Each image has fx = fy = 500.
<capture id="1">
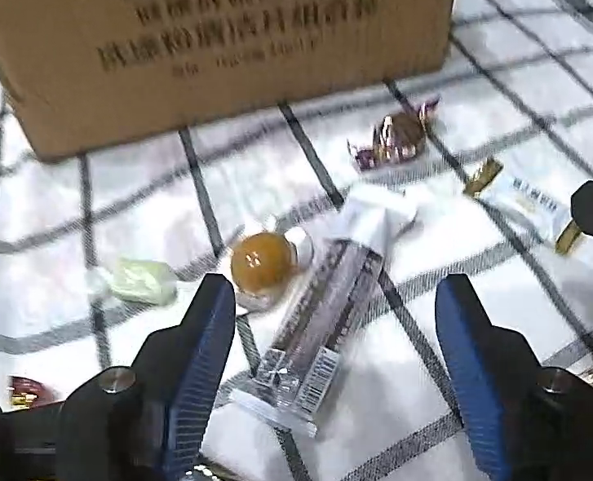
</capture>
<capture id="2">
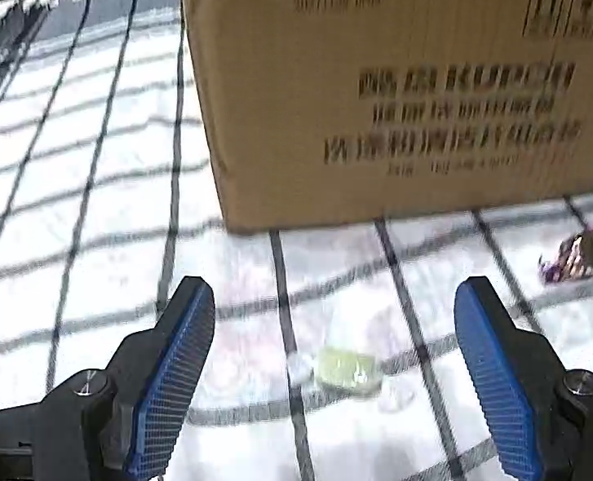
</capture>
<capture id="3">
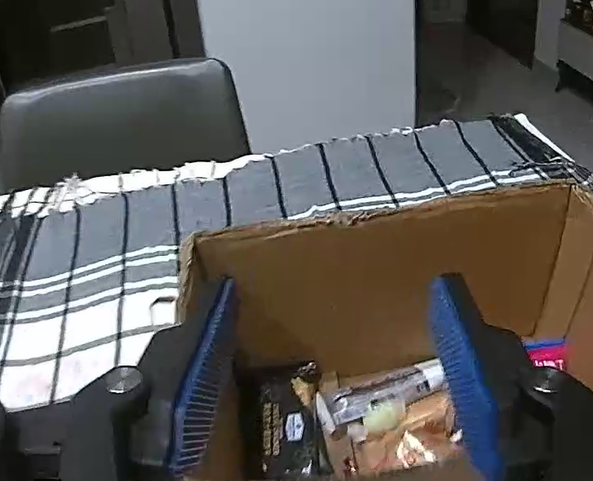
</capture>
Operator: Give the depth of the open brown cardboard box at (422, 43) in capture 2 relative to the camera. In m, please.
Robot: 0.184 metres
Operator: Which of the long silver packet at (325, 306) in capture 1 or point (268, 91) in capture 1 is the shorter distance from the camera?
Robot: the long silver packet at (325, 306) in capture 1
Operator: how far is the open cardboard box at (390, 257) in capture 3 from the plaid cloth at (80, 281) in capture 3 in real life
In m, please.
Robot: 0.333 metres
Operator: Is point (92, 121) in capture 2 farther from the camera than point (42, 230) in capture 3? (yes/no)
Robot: no
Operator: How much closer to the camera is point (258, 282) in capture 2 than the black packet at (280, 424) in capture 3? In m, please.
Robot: 0.064 metres
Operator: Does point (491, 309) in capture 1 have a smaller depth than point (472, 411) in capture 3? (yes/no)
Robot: no
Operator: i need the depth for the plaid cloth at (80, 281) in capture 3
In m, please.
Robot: 0.474 metres
